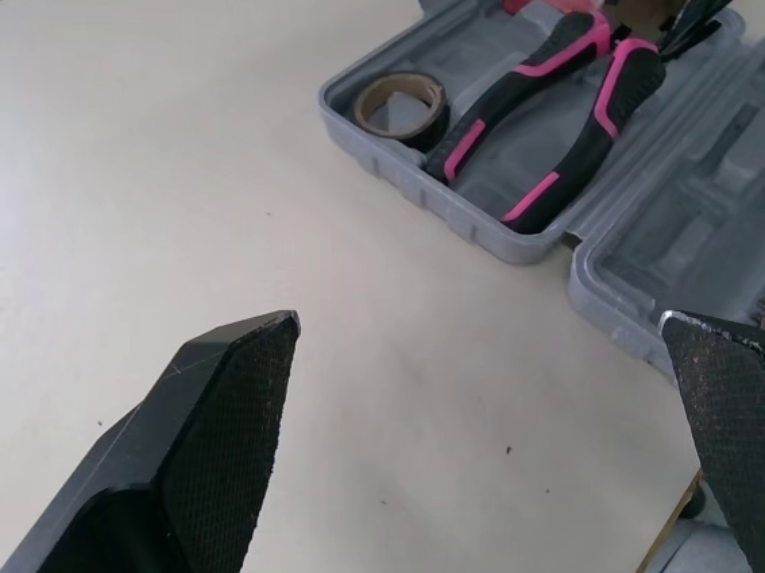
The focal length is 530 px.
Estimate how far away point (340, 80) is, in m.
0.228
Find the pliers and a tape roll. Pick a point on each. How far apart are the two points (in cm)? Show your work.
Pliers: at (661, 6), depth ≈ 22.6 cm
Tape roll: at (421, 86), depth ≈ 23.7 cm
Gap in the image plane ≈ 10.9 cm
Depth gap = 23.7 - 22.6 = 1.1 cm
Straight-line distance = sqrt(gap in the image plane^2 + depth gap^2) = sqrt(10.9^2 + 1.1^2) = 11.0 cm
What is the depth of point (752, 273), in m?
0.206
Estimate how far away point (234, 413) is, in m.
0.073
